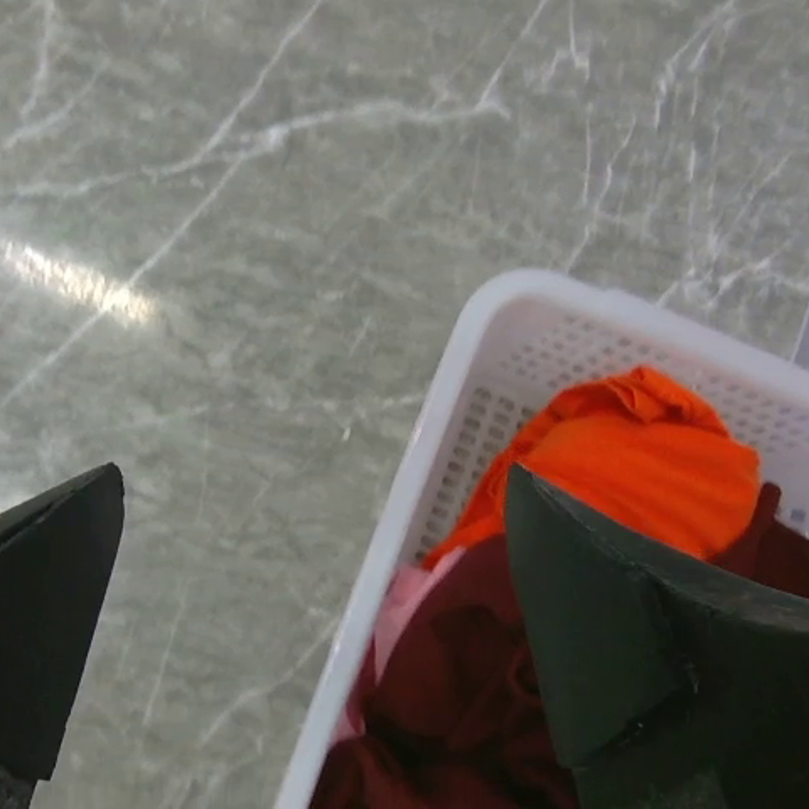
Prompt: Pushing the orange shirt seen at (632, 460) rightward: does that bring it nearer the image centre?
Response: no

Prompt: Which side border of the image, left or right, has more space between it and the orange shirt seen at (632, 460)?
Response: left

